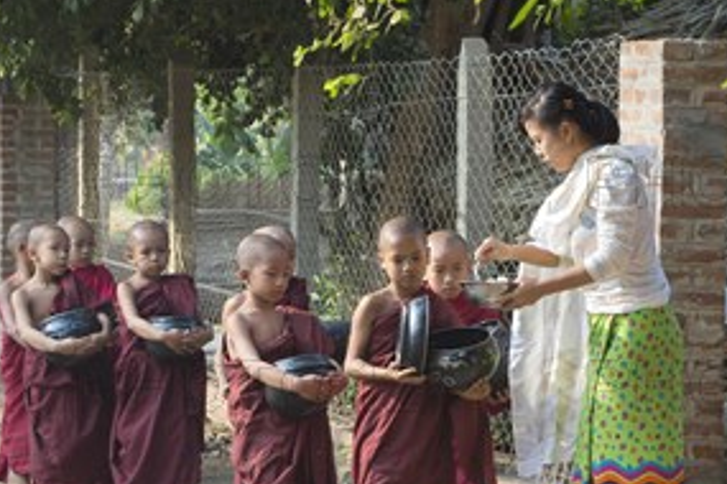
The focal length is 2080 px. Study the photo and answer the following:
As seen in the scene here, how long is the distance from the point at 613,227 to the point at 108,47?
754 centimetres

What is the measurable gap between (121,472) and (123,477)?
35mm

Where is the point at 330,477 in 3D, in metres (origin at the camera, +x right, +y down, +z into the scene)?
(-0.13, 0.94, 8.27)

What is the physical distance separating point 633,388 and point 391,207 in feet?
13.9

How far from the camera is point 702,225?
26.6ft

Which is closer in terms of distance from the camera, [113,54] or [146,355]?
[146,355]

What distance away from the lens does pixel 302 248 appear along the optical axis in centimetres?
1244

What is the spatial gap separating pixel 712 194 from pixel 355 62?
460 centimetres

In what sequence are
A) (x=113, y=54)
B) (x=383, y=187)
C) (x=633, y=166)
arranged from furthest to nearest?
(x=113, y=54) → (x=383, y=187) → (x=633, y=166)

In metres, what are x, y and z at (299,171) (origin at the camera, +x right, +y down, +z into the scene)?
(-0.38, -0.42, 12.36)

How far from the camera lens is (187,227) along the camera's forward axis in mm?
14169

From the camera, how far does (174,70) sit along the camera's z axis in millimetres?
13985

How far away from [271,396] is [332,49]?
17.1ft

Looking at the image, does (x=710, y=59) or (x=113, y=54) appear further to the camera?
(x=113, y=54)

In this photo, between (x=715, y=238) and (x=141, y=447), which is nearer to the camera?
(x=715, y=238)

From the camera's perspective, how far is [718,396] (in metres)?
8.23

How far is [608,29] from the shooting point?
13491 millimetres

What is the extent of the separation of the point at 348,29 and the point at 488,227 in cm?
250

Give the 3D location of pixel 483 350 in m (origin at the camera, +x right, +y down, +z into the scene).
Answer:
(0.43, 0.39, 7.42)

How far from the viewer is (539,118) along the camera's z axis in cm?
743

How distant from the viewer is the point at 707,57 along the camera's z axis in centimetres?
804

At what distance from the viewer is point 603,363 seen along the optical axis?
7.49 metres

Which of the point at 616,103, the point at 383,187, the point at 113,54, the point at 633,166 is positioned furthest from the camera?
the point at 113,54
